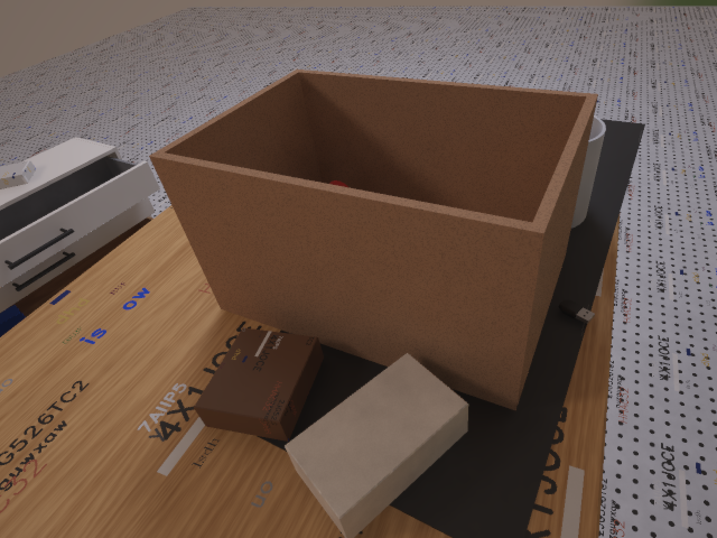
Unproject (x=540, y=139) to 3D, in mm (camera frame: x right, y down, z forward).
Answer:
(163, -116, 403)

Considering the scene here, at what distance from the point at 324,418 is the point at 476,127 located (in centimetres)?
29.0

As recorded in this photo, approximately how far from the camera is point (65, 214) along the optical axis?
47.05 inches

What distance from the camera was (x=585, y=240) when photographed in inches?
19.15

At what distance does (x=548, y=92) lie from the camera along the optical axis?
37.7cm

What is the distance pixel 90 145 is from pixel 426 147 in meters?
1.317

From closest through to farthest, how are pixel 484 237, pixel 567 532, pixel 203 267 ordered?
pixel 484 237, pixel 567 532, pixel 203 267

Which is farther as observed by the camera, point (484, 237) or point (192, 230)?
point (192, 230)

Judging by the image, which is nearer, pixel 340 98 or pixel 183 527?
pixel 183 527

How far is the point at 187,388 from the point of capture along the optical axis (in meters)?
0.414

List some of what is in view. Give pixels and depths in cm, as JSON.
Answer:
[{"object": "box", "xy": [261, 383], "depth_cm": 36.8}]

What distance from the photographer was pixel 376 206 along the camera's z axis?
0.942 ft

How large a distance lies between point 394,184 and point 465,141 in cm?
10.3

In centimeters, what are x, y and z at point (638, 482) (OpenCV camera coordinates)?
(61.5, 46.9, 97.4)

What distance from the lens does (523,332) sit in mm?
292

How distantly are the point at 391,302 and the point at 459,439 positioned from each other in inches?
4.49

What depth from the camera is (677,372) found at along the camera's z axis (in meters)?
1.157

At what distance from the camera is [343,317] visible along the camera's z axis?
0.384 meters
